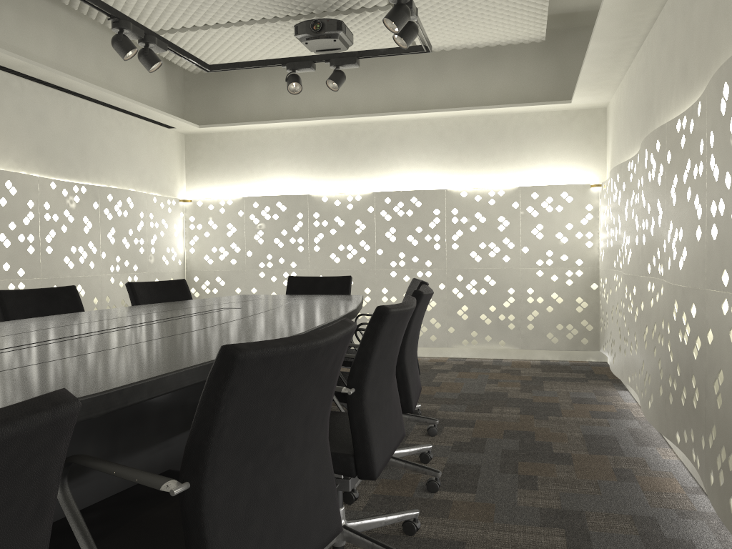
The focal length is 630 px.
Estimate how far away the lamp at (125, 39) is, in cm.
320.7
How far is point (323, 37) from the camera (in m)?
4.112
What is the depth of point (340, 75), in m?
3.780
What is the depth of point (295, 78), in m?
3.835
